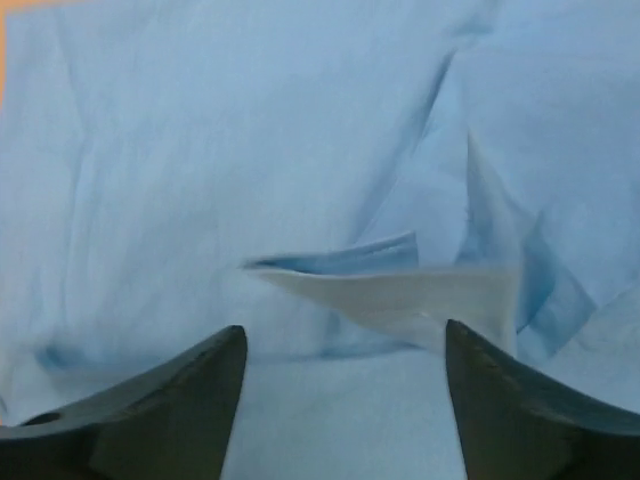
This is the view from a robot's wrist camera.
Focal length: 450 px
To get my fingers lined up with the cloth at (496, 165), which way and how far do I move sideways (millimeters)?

From here, 87 mm to the right.

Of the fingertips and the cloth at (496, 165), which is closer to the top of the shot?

The cloth at (496, 165) is nearer the top of the shot than the fingertips.

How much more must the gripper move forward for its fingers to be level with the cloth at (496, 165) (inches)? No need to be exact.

Something like 6 in.

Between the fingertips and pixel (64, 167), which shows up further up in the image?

Pixel (64, 167) is further up in the image.

